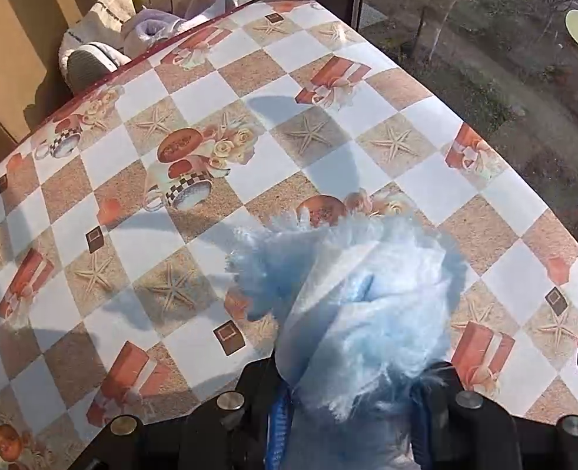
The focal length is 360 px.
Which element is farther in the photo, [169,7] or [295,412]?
[169,7]

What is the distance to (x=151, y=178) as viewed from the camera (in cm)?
36.0

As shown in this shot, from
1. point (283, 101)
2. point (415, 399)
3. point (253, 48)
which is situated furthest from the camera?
point (253, 48)

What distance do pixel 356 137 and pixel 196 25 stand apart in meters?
0.33

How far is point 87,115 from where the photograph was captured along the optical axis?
39.9cm

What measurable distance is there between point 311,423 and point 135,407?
0.824 feet

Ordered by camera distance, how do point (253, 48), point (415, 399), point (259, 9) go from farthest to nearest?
point (259, 9) → point (253, 48) → point (415, 399)

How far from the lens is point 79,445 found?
258 mm

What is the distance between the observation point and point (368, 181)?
0.34 meters

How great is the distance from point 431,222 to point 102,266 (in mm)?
324

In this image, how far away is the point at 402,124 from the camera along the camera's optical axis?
36.9 cm

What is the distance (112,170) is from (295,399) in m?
0.36

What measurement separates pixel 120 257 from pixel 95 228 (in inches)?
1.97

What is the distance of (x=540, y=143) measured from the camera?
0.50 meters

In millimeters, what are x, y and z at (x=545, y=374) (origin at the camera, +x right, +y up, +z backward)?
(233, -131, -254)

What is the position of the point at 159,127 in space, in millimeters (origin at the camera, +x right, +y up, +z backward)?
(-153, 122, -388)

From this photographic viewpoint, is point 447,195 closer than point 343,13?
Yes

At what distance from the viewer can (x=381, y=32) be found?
22.33 inches

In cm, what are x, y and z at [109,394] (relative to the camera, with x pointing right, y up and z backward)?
(-17.0, -14.1, -27.8)

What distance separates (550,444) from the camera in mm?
55

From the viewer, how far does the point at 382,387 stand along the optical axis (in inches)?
3.22

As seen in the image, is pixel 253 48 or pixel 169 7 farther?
pixel 169 7

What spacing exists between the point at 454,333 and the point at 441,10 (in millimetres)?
500
